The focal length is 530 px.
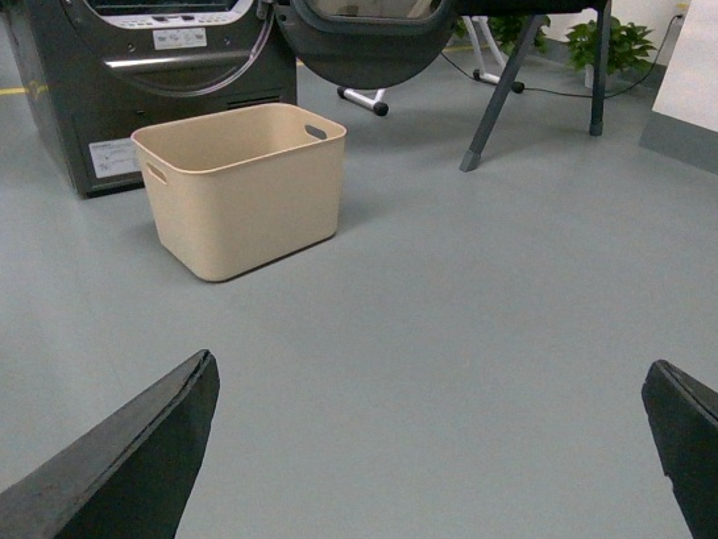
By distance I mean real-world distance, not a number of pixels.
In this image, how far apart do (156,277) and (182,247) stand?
0.08m

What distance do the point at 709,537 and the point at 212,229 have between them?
3.136 ft

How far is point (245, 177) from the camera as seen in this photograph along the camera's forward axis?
37.66 inches

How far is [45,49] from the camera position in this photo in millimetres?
1094

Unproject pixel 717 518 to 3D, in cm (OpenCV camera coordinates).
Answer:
(5.6, 3.9, 7.8)

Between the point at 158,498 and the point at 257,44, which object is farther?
the point at 257,44

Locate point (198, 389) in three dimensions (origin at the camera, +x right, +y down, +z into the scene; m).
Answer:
(-0.028, 0.021, 0.091)

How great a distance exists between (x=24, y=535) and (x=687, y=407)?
0.312 ft

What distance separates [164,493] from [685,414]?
85 mm

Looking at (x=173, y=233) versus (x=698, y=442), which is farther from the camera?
(x=173, y=233)

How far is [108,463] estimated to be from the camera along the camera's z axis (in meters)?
0.07

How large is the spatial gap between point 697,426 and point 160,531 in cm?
8.7

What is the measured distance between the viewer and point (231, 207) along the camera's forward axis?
3.168 ft

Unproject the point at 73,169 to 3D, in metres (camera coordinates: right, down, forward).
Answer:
(-0.653, -0.229, 1.222)

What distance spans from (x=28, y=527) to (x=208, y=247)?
96.3cm

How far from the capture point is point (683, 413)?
85 millimetres

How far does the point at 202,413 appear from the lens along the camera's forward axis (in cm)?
9.4

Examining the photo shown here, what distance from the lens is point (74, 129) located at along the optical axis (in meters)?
1.19

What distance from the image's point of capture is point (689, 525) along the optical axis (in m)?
0.09

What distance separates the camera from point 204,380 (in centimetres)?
9.5
